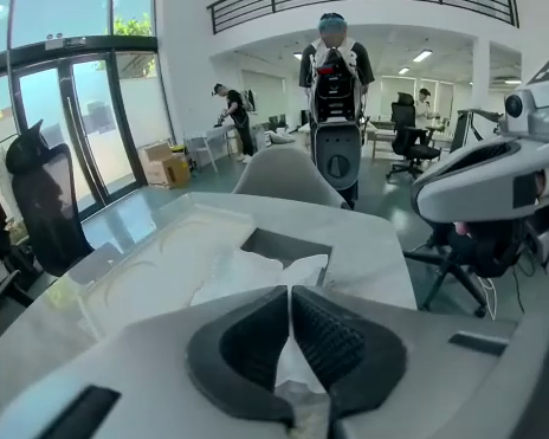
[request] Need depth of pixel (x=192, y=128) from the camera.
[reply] Somewhere near 3.162m.
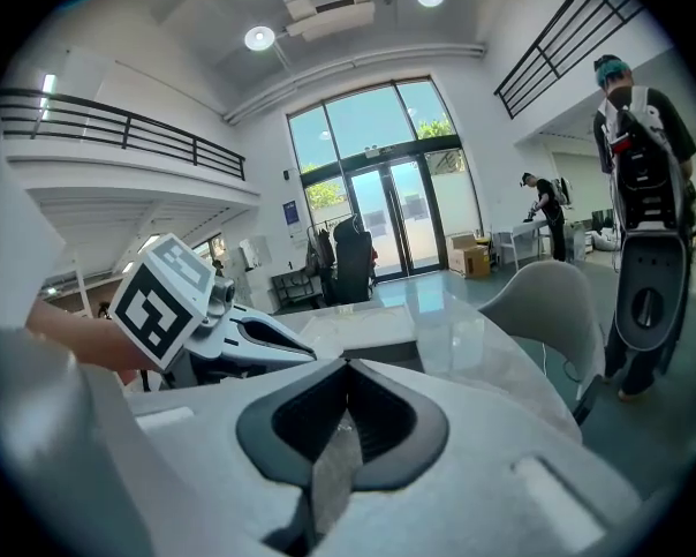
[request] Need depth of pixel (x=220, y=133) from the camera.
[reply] Somewhere near 2.659m.
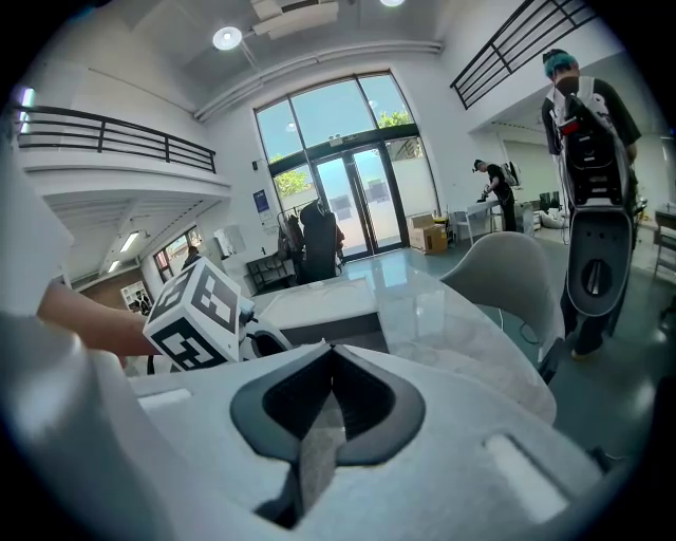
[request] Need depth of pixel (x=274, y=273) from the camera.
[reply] Somewhere near 3.449m.
